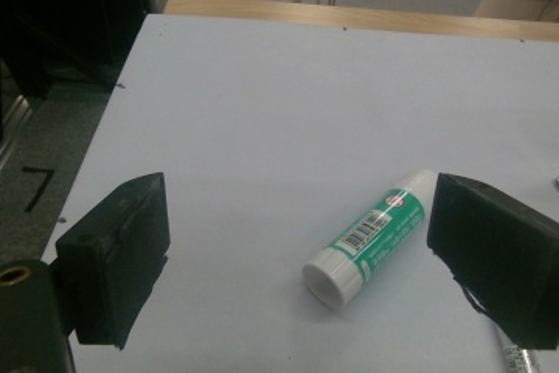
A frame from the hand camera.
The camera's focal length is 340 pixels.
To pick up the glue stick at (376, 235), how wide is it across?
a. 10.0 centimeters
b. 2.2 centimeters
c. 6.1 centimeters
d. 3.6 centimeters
b
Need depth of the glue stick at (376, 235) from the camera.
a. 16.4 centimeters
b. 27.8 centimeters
a
